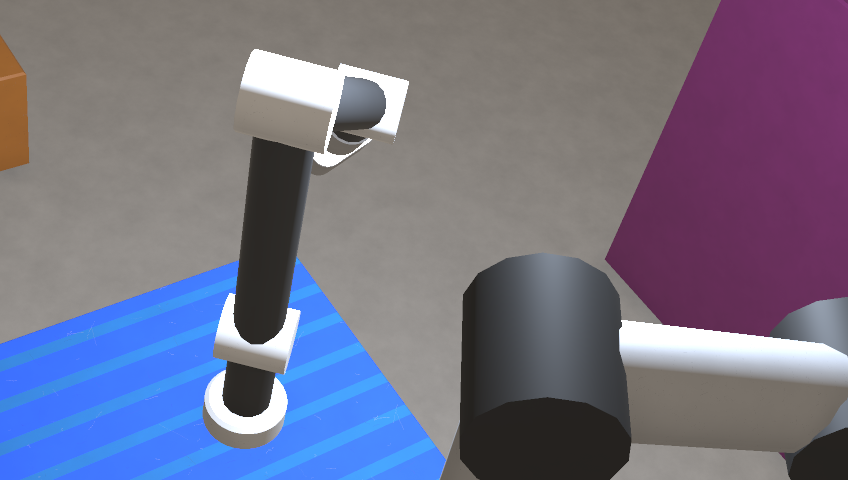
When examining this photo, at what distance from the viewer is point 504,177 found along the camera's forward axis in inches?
108.29

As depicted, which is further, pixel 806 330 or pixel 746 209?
pixel 746 209

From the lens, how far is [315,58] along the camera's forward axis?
2892 mm

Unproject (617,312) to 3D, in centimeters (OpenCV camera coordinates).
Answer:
(12.2, 4.6, 81.6)

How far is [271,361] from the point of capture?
1.22 meters

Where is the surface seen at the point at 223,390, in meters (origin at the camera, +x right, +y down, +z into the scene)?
(-0.202, 0.151, 1.305)

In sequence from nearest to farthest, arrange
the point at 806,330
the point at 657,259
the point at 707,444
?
the point at 707,444
the point at 806,330
the point at 657,259

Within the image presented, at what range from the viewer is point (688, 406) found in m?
0.81

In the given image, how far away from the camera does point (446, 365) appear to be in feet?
7.80

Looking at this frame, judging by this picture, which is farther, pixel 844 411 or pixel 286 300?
pixel 286 300

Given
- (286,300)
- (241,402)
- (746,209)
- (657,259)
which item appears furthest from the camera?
(657,259)

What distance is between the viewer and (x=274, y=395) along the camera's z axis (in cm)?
132.8

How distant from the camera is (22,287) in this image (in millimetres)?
2308

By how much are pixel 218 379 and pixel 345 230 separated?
1241 millimetres

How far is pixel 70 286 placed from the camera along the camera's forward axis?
233.1 centimetres

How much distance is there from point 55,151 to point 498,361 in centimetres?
195.8

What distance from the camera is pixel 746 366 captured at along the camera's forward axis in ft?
2.76

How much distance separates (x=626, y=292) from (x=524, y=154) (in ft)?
1.34

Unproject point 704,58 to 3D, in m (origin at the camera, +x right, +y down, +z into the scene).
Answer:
(0.484, -0.313, 2.238)

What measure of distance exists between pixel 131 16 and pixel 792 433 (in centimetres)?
227.6

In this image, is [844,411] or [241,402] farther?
[241,402]

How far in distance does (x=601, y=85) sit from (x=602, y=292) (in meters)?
2.28

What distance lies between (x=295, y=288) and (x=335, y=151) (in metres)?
0.18
